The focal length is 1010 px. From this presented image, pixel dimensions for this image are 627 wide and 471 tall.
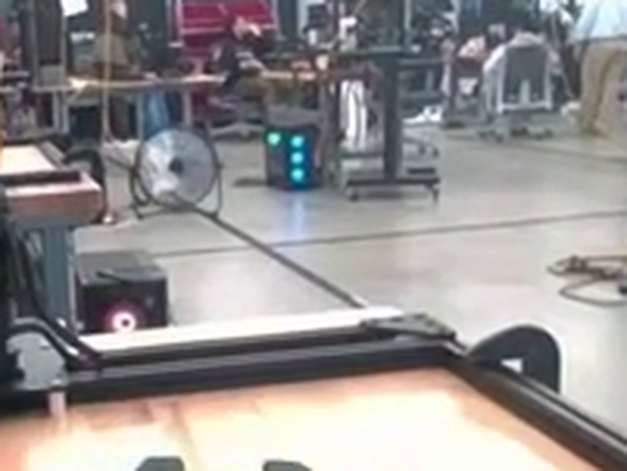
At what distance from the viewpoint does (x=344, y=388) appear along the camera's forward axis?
0.80 metres

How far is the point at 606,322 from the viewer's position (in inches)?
148.98

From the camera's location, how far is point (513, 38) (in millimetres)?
5471

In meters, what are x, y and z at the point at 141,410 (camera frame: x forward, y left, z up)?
(0.750, 0.131, -0.132)

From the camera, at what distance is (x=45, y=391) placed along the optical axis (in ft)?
2.45

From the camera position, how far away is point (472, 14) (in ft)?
18.09

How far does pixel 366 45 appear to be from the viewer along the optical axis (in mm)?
5456

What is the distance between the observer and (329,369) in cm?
82.9

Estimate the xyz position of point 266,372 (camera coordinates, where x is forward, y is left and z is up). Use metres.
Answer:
(0.814, 0.039, -0.111)

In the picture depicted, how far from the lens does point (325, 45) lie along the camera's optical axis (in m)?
5.42

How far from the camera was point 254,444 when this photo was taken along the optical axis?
0.69 meters
